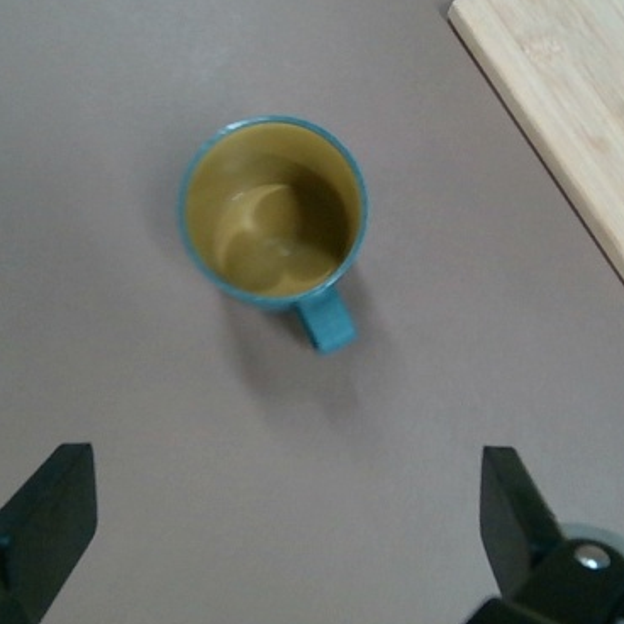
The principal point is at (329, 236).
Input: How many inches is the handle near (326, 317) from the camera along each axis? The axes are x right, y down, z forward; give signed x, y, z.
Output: (-0.1, 1.5, 11.7)
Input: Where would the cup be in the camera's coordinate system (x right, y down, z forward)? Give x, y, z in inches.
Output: (-1.3, -0.6, 15.0)
